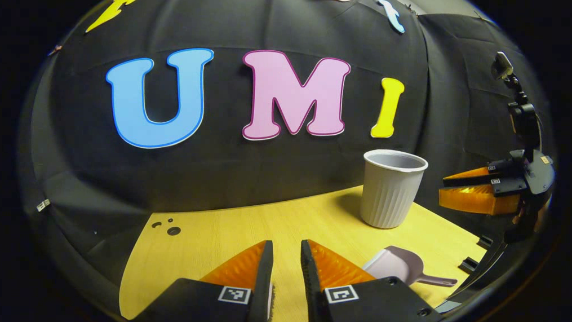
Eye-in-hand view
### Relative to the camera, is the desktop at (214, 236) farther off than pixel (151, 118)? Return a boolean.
True

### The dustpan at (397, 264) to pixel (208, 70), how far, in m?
The segment joining the dustpan at (397, 264) and pixel (208, 70) has a length of 0.750 meters.

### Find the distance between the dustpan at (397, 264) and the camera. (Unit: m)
The dustpan at (397, 264) is at a depth of 0.324 meters.

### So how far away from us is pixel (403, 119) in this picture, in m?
Pixel (403, 119) lies at roughly 0.672 meters from the camera.

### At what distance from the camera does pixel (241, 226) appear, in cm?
The estimated depth of pixel (241, 226) from the camera is 53.3 centimeters.

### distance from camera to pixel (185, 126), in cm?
Pixel (185, 126) lies at roughly 42.2 centimeters from the camera.

